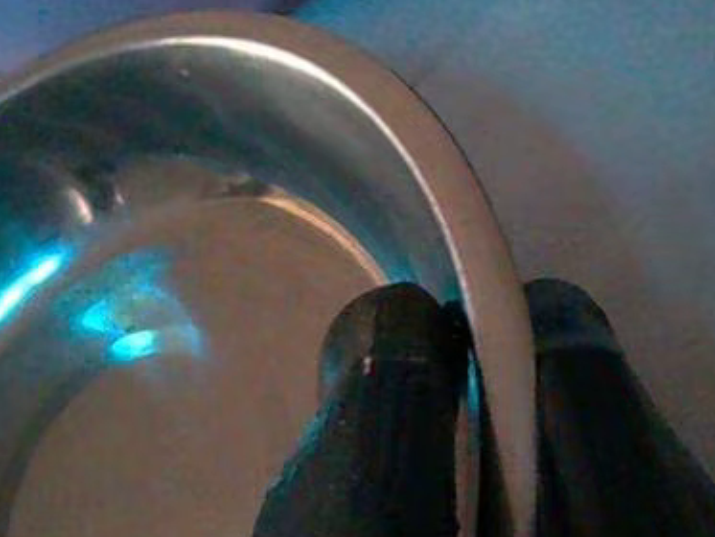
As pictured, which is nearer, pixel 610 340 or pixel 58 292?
pixel 610 340

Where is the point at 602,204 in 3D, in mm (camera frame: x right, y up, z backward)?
(38, 10, -117)

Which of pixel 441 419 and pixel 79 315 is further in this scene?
pixel 79 315

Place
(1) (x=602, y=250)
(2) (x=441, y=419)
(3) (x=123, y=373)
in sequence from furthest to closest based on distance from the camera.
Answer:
(3) (x=123, y=373) > (1) (x=602, y=250) > (2) (x=441, y=419)

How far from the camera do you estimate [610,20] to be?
5.42 inches

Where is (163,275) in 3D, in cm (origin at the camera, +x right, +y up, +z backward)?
(-3.7, -0.1, -15.3)

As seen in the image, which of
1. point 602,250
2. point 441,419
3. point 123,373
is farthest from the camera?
point 123,373

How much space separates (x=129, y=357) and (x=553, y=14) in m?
0.10

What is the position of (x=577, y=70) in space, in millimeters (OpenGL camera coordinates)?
(39, 35, -135)

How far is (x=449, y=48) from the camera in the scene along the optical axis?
156 millimetres

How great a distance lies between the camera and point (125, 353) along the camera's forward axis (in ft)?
0.50

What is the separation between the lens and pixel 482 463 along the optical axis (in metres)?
0.07

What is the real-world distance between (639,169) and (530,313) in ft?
0.17

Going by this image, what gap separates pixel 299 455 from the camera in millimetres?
73

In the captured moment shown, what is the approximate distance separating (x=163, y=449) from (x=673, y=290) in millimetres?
88

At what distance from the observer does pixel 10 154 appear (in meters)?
0.15

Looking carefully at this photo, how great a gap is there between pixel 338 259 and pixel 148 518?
53 mm

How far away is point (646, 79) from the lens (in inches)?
4.97

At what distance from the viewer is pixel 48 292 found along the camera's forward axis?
16.2cm

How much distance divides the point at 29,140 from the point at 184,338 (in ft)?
0.16

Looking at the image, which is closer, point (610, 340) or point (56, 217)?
point (610, 340)

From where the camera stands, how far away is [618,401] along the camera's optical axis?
6.7cm
